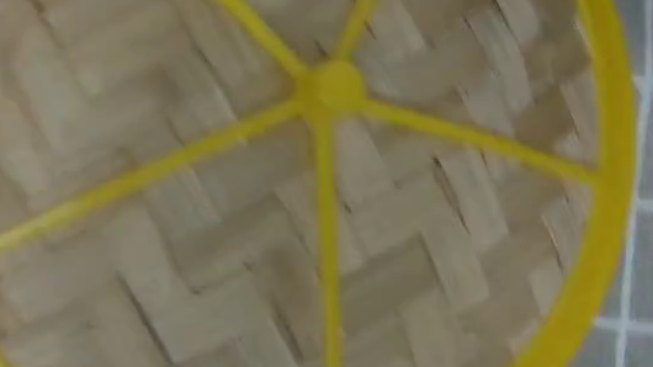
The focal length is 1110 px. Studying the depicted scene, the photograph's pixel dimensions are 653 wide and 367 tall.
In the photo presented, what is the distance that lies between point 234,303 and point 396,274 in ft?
0.144

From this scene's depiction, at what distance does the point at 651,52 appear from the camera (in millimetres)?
357

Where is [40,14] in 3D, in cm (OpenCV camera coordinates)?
(-6.8, -4.0, 26.1)

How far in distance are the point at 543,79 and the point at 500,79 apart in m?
0.016

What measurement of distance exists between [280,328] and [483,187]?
68mm

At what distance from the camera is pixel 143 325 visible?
259mm

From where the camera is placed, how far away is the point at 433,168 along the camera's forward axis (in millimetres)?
290

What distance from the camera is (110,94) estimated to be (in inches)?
10.24

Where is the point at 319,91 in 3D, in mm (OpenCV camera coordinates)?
(-2, -22, 270)

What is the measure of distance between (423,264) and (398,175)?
0.94 inches

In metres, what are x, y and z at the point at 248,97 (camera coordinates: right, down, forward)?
(-0.019, -0.021, 0.269)

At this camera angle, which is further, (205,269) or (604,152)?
(604,152)

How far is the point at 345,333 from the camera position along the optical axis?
27.7 cm

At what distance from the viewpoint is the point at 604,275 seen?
32.3 cm

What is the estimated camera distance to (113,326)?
0.257 metres

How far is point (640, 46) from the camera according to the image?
355mm

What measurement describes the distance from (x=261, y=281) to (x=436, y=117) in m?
0.064

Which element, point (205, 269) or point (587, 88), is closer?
point (205, 269)

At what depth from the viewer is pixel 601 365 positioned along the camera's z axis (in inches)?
13.21

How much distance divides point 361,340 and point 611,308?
96mm
